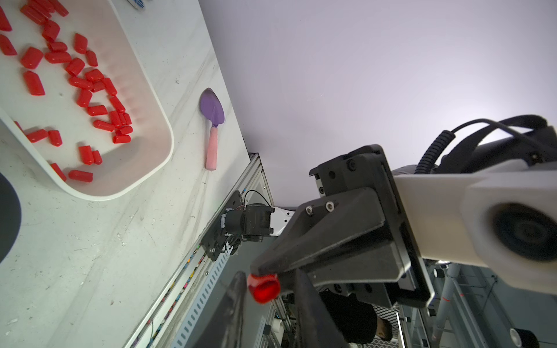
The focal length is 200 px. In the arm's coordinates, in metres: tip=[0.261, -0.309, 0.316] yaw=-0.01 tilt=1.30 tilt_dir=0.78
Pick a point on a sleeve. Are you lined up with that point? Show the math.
Sleeve: pixel (265, 288)
Where the gripper would land if it went straight down: (274, 282)
Error right in the picture ≈ -0.004 m
Error up in the picture ≈ -0.002 m
Picture right, in the arm's axes = (cos(yaw), sin(yaw)) = (cos(-0.01), sin(-0.01)) = (1.000, -0.010)
Picture up, in the arm's axes = (-sin(yaw), cos(yaw)) = (0.010, 1.000)
Move = error right * picture right + error up * picture up = -0.004 * (1.000, -0.010) + (-0.002) * (0.010, 1.000) = (-0.004, -0.002) m
Target = tip + move = (0.261, -0.309) + (-0.004, -0.002) = (0.257, -0.311) m
Length of the move = sqrt((-0.004)^2 + (-0.002)^2) = 0.004 m
Lined up (within 0.02 m)? 0.004 < 0.02, so yes
